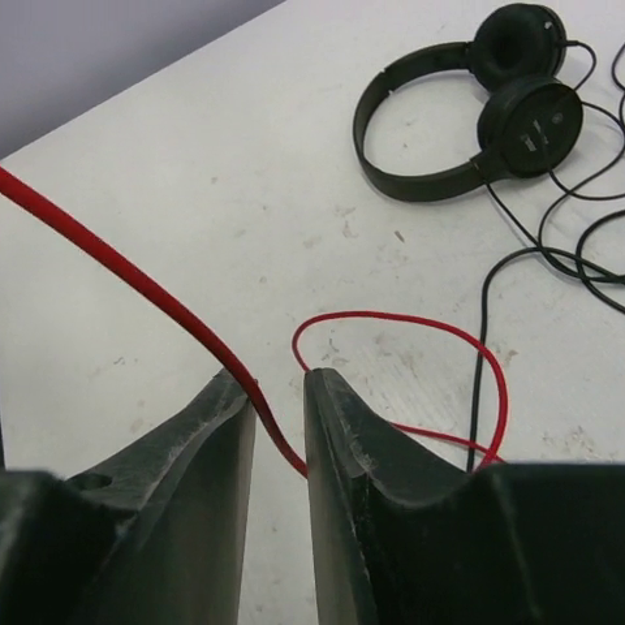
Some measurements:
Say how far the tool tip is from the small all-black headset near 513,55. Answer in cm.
about 40.2 cm

